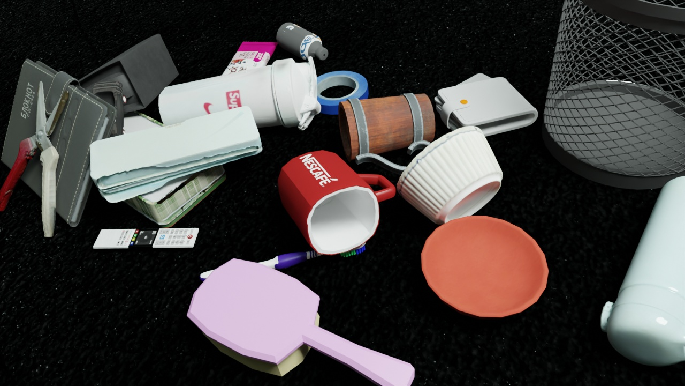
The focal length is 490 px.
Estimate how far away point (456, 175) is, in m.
0.514
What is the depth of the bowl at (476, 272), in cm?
50.1
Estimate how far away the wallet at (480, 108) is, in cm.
69.1
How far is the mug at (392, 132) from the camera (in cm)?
63.6
